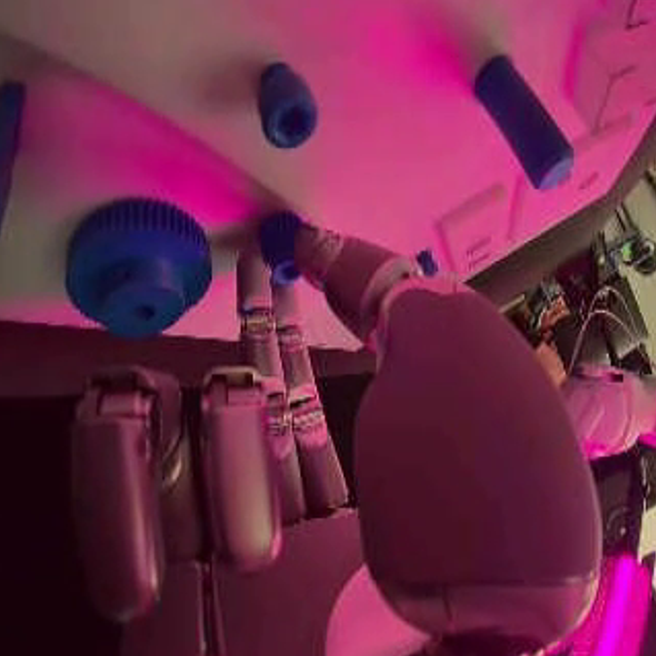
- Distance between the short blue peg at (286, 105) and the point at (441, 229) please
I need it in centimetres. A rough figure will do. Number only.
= 15
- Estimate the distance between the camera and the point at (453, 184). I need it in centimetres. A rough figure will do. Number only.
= 13
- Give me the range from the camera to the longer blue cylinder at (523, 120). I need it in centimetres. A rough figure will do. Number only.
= 6
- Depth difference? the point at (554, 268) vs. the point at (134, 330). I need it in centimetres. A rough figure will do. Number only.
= 35
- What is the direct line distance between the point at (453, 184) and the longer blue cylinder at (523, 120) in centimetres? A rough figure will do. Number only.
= 7
